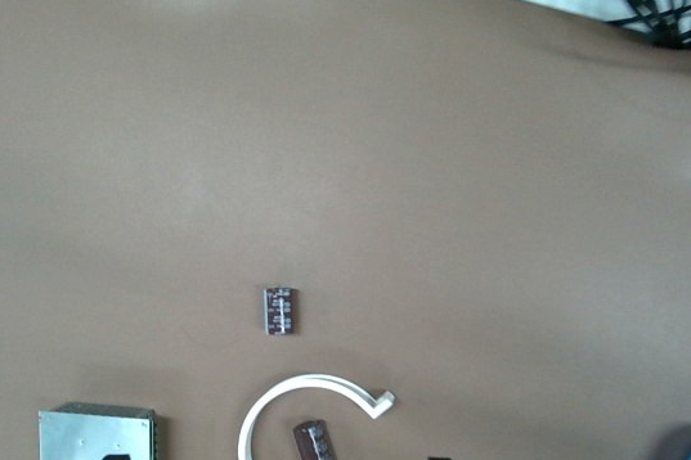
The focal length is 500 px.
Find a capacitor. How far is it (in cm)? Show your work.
Pixel: (313, 441)
Edges: (301, 457), (332, 448)
Span in the image = sqrt((332 - 301)^2 + (457 - 448)^2) = 32 px
Actual span: about 3.3 cm
Distance from the camera = focal length * actual span / span in the image = 500 * 3.3 / 32 = 51.6 cm
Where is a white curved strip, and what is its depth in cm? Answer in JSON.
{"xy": [373, 406], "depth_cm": 50.1}
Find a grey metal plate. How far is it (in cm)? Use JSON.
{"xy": [76, 441], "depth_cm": 53.4}
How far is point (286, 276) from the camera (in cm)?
52.4
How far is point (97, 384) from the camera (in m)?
0.57
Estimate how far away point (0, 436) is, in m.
0.59
